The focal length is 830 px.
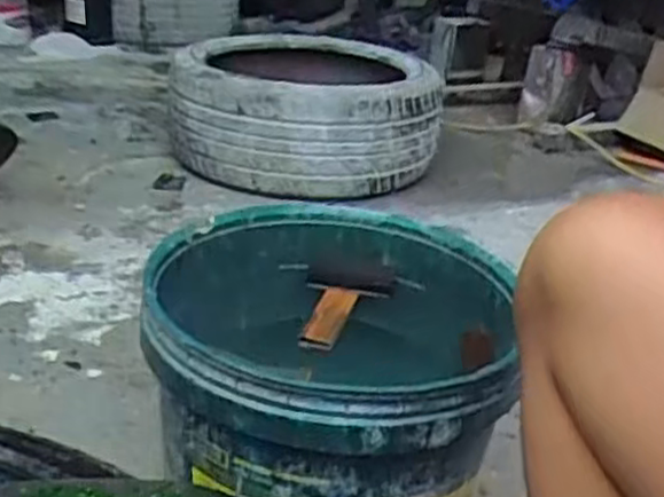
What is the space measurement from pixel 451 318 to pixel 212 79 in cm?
102.7

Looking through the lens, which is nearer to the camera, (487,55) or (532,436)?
(532,436)

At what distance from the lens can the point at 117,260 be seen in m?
1.40

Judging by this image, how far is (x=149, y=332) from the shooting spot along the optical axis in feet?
2.00

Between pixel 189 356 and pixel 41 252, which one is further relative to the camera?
pixel 41 252

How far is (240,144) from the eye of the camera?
5.515 ft

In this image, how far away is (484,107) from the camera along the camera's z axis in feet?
8.26

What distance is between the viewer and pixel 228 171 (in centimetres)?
170.6

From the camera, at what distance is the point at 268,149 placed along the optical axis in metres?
1.66

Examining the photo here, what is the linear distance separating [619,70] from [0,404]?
6.793 feet

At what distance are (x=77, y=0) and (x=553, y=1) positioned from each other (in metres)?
1.56

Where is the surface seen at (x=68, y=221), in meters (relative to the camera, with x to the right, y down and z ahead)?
(-0.484, -0.049, 1.516)

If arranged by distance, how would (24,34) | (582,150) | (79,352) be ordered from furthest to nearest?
(24,34) > (582,150) > (79,352)

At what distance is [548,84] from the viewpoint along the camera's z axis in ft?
7.33

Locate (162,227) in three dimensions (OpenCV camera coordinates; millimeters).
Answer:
(-315, -39, 1536)

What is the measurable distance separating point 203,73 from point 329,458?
4.160ft

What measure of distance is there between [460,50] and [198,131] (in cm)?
116.4

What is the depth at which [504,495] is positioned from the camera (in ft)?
2.98

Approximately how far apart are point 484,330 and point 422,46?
2.09m

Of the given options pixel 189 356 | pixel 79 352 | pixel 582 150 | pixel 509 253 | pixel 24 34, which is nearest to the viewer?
pixel 189 356

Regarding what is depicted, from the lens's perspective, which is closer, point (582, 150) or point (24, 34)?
point (582, 150)

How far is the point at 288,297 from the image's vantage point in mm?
809

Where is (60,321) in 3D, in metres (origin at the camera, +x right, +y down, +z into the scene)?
(-0.398, 0.106, 1.209)
